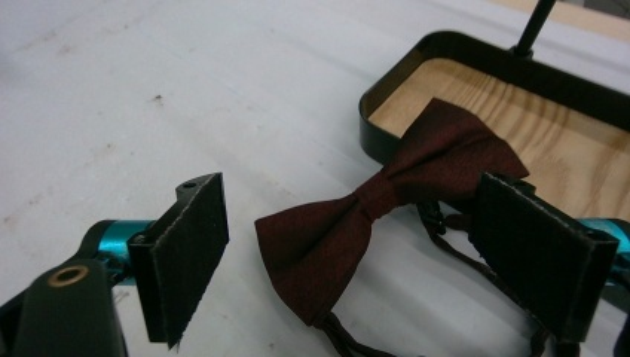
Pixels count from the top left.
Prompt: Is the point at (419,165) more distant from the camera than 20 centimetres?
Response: No

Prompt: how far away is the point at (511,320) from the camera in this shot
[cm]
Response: 14.3 centimetres

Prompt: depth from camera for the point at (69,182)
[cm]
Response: 20.6 centimetres

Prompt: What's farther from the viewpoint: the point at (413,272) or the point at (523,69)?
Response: The point at (523,69)

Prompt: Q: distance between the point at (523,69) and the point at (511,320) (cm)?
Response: 14.3 centimetres

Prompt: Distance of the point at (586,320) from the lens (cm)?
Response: 6.5 centimetres

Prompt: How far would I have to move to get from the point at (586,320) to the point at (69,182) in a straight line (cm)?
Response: 25.7 centimetres

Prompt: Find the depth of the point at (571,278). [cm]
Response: 6.4 centimetres

